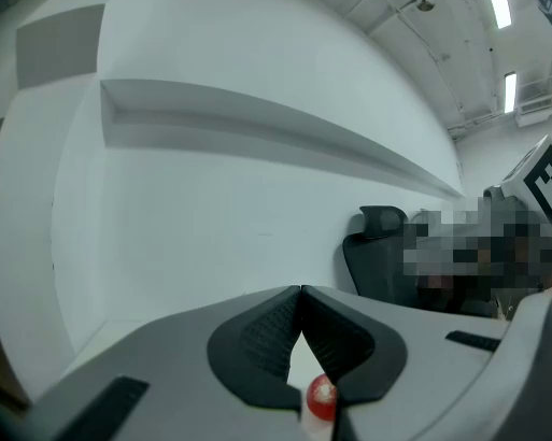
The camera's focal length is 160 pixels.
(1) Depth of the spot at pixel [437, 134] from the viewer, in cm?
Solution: 139 cm
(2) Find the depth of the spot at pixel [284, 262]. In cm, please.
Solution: 65 cm
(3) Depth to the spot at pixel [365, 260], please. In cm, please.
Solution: 72 cm
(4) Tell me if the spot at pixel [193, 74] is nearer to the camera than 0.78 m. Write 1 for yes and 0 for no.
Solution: 1
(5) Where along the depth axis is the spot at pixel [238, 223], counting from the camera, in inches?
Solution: 23 in
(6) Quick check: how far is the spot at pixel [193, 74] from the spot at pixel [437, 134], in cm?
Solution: 276 cm
